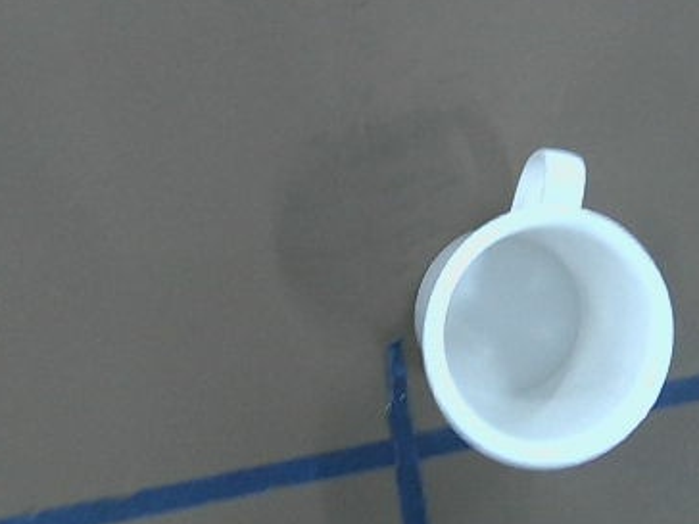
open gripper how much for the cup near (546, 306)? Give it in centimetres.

8.4 cm

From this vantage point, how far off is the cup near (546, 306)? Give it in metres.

0.327 m

